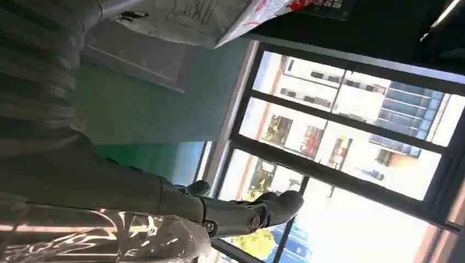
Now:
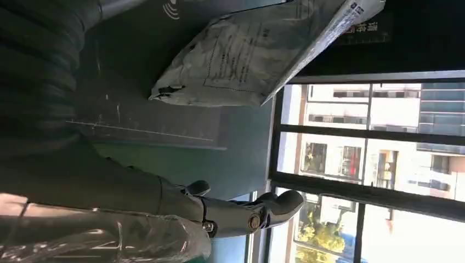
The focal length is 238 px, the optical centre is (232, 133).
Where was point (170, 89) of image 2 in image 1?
[133, 14]
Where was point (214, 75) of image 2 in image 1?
[178, 11]
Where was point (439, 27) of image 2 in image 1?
[388, 18]
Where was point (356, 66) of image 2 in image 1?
[314, 37]
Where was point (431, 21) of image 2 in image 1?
[384, 11]
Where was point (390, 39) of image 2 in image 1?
[348, 19]
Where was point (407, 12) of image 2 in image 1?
out of view
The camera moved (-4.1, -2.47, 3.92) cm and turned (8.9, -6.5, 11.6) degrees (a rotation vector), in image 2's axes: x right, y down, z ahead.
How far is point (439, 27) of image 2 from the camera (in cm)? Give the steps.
Match in image 1: (388, 18)
Lens distortion: small
Without the rotation = (388, 18) rotated by (-8.9, 6.5, -11.6) degrees = (393, 23)
Shift in x = 393 - 439 = -46 px
Pixels from centre = 393 - 232 = 161 px
Depth = (focal length * move right - pixels from centre * move ahead) / shift = (238 * (-4.1) - 161 * 3.92) / (-46) = (-975.8 - 631.12) / (-46) = -1606.92 / (-46) = 34.9 cm
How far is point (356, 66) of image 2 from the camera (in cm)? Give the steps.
Match in image 1: (314, 37)
Lens distortion: small
Without the rotation = (314, 37) rotated by (-8.9, 6.5, -11.6) degrees = (322, 58)
Shift in x = 322 - 356 = -34 px
Pixels from centre = 322 - 232 = 90 px
Depth = (focal length * move right - pixels from centre * move ahead) / shift = (238 * (-4.1) - 90 * 3.92) / (-34) = (-975.8 - 352.8) / (-34) = -1328.6 / (-34) = 39.1 cm
